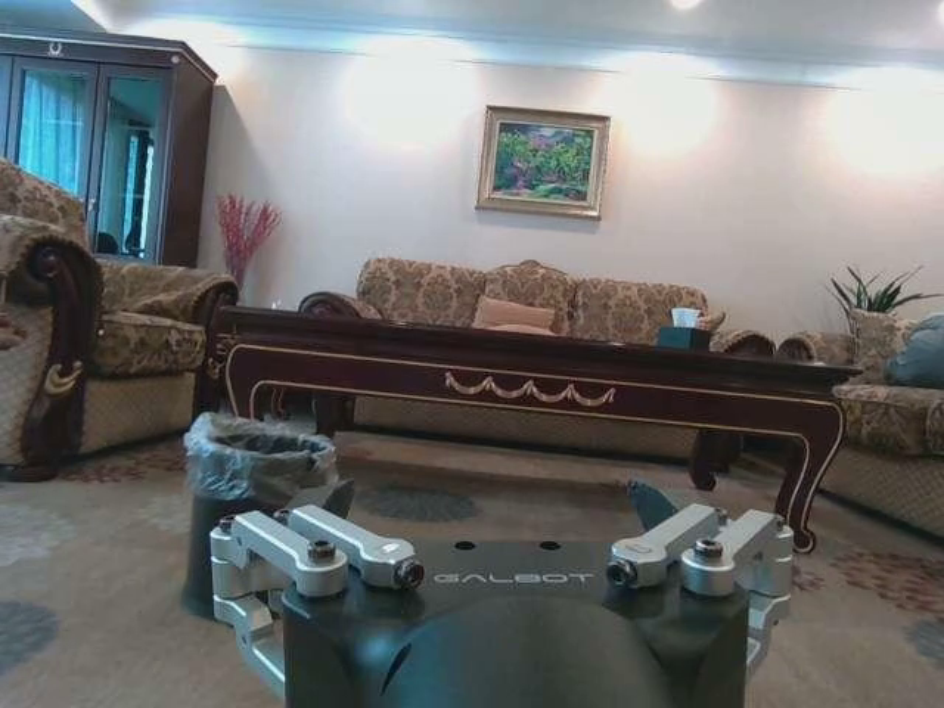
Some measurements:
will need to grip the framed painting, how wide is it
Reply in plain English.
Maybe 0.79 m.
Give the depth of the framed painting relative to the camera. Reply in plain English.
I'd say 3.67 m.
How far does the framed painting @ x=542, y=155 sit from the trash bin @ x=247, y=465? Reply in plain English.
They're about 3.26 m apart.
